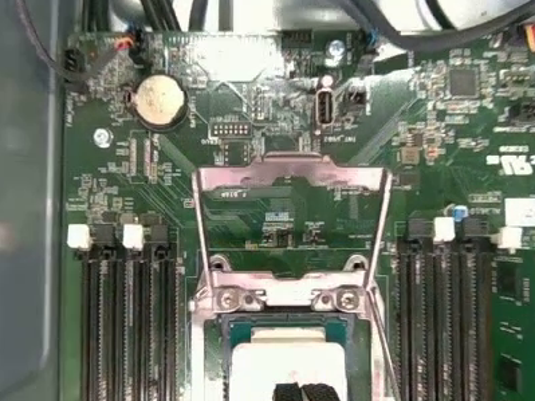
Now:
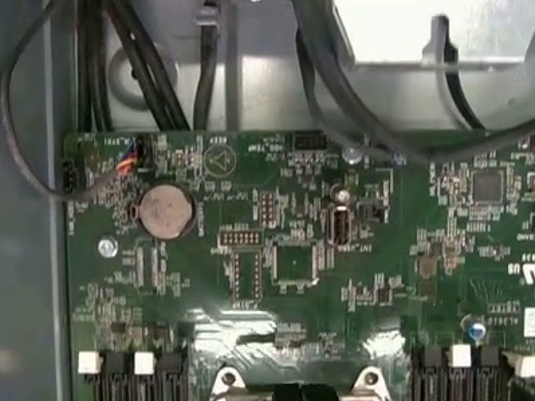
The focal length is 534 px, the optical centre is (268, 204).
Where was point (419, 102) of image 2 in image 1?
[396, 13]
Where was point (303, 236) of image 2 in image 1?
[290, 127]
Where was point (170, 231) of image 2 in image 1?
[164, 117]
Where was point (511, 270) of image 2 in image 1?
[490, 161]
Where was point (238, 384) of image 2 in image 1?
[225, 270]
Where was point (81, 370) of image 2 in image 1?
[70, 245]
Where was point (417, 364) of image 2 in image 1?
[403, 249]
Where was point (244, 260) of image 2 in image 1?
[233, 150]
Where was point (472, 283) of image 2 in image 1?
[454, 173]
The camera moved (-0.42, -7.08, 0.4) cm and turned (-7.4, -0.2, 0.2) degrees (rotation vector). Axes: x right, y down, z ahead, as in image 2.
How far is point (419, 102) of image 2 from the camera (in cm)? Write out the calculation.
In image 1: (396, 13)
Lens distortion: small
Without the rotation = (396, 13) rotated by (7.4, 0.2, -0.2) degrees = (405, -70)
Disparity in y = -70 - 102 = -172 px
Pixels from centre = -70 - 204 = -274 px
Depth = (focal length · move down - pixels from centre · move ahead) / disparity = (534 · (-7.08) - (-274) · 0.4) / (-172) = (-3780.72 - (-109.6)) / (-172) = -3671.12 / (-172) = 21.3 cm
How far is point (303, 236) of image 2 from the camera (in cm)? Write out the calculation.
In image 1: (290, 127)
Lens distortion: small
Without the rotation = (290, 127) rotated by (7.4, 0.2, -0.2) degrees = (292, 55)
Disparity in y = 55 - 236 = -181 px
Pixels from centre = 55 - 204 = -149 px
Depth = (focal length · move down - pixels from centre · move ahead) / disparity = (534 · (-7.08) - (-149) · 0.4) / (-181) = (-3780.72 - (-59.6)) / (-181) = -3721.12 / (-181) = 20.6 cm
